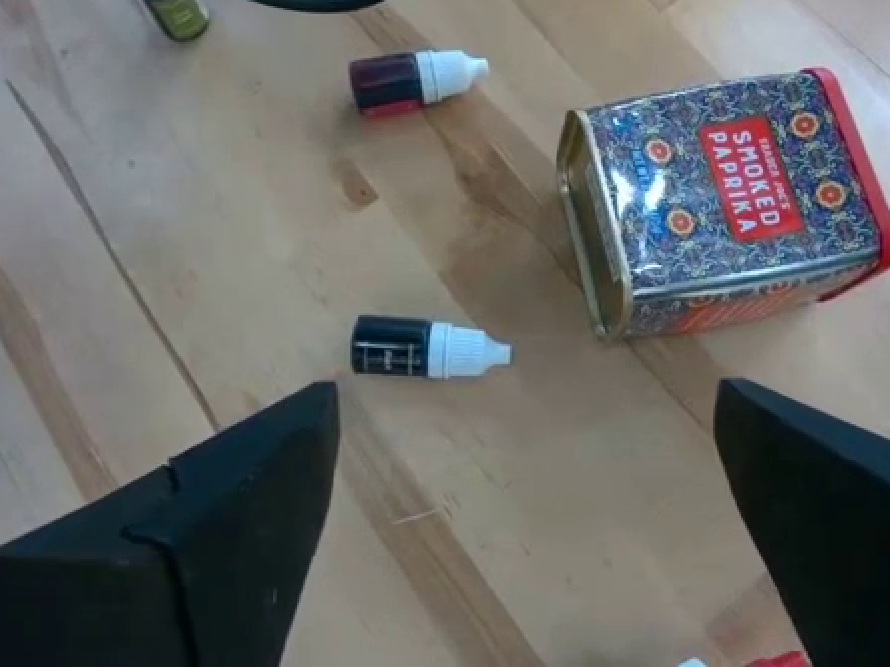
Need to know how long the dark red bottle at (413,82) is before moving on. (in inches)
Judging from the image, the dark red bottle at (413,82) is about 1.9 in long.
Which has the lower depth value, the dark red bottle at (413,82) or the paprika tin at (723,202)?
In the depth comparison of the dark red bottle at (413,82) and the paprika tin at (723,202), the closer one is the paprika tin.
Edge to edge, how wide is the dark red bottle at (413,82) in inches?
The width of the dark red bottle at (413,82) is 0.7 in.
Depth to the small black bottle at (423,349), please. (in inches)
The range from the camera to the small black bottle at (423,349) is 7.7 in.
